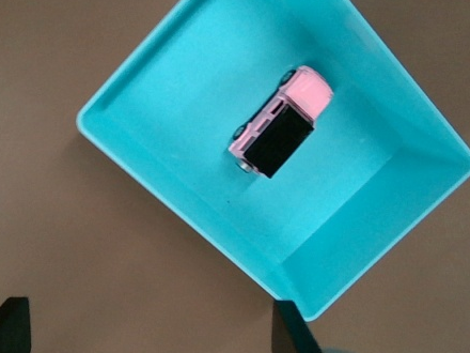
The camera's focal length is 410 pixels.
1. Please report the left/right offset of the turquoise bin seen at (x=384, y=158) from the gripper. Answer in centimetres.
26.1 centimetres right.
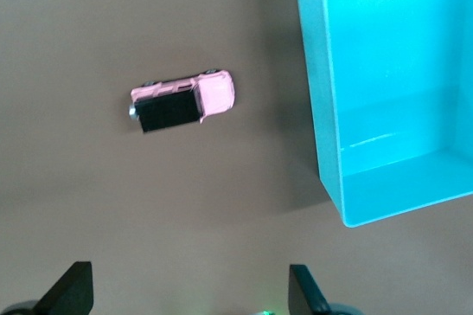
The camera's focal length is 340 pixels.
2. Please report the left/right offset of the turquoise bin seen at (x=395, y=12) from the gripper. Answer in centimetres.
24.5 centimetres right.
